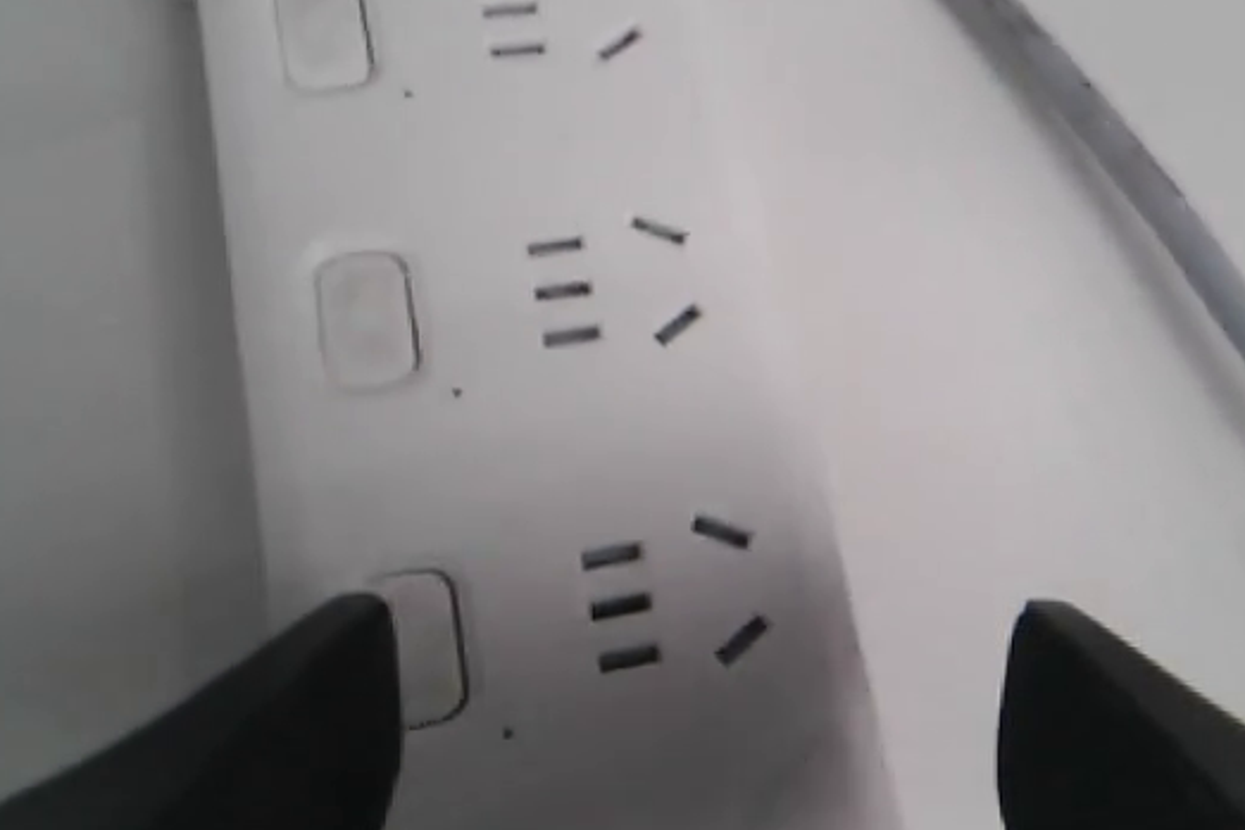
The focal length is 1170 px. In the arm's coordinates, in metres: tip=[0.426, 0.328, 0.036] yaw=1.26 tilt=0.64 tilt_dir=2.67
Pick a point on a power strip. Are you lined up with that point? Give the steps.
Power strip: pixel (517, 379)
Spot straight below the gripper: (671, 741)
Error right in the image ≈ -0.021 m
Error up in the image ≈ 0.046 m
Image right, in the arm's axes = (cos(yaw), sin(yaw)) = (cos(1.26), sin(1.26)) = (0.306, 0.952)
Image up, in the arm's axes = (-sin(yaw), cos(yaw)) = (-0.952, 0.306)
Move = error right × image right + error up × image up = -0.021 × (0.306, 0.952) + 0.046 × (-0.952, 0.306) = (-0.050, -0.006) m
New position = tip + move = (0.426, 0.328) + (-0.050, -0.006) = (0.376, 0.322) m
Distance to move = √((-0.050)² + (-0.006)²) = 0.050 m
Lined up (within 0.02 m)? 0.050 ≥ 0.02, so no
